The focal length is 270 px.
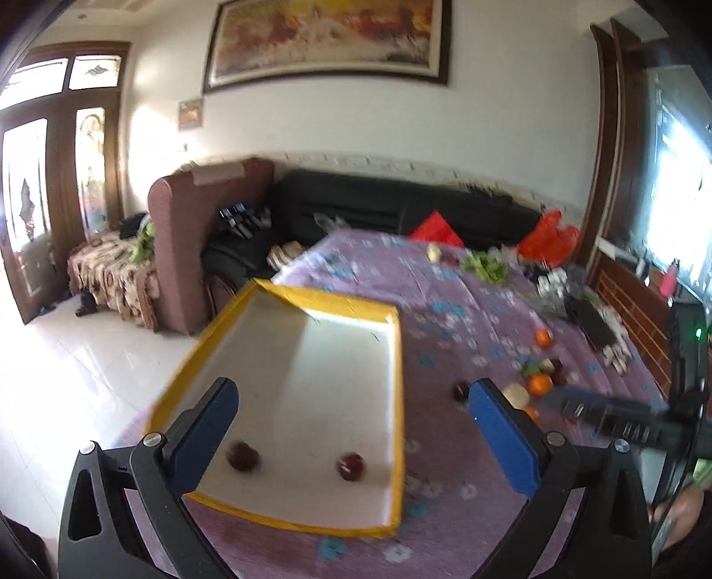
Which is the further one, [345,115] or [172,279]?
[345,115]

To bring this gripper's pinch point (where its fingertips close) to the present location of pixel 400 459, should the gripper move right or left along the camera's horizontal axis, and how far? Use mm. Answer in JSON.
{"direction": "right", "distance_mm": 39}

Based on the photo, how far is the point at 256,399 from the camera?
0.894 feet

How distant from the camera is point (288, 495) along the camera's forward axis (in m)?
0.187

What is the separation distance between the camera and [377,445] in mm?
248

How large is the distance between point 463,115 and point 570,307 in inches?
58.78

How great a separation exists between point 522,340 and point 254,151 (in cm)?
207.5

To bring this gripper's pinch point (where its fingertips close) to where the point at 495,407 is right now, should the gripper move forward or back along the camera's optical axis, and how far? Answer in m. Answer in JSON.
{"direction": "back", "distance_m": 0.048}

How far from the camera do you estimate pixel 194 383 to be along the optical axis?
25.9 cm

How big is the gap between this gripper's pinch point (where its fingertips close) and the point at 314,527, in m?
0.133

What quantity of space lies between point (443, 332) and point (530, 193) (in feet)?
5.590

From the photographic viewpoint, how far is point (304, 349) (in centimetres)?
35.5

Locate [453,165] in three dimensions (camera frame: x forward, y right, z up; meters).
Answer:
(1.557, 0.649, 0.879)

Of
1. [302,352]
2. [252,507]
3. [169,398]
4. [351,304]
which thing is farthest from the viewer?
[351,304]

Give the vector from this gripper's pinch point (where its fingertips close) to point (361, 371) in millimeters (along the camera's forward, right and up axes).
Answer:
(207, 9, -55)

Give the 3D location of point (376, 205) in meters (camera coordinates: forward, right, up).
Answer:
(1.551, 0.131, 0.562)

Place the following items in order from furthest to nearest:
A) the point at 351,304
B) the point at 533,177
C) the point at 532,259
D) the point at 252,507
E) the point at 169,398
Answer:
the point at 533,177 → the point at 532,259 → the point at 351,304 → the point at 169,398 → the point at 252,507

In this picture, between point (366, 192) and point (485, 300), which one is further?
point (366, 192)

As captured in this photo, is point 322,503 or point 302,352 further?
point 302,352

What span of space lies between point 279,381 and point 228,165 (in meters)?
1.451

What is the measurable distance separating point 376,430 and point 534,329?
39.5 cm

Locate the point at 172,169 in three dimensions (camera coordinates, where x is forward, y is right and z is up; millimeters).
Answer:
(1920, -1694, 1217)

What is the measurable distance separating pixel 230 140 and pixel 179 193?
108.8cm

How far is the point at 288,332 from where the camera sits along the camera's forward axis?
37.8 cm

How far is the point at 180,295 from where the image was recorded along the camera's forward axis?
1.210m

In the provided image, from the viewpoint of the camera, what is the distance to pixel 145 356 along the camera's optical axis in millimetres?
1191

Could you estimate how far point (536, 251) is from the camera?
3.783 feet
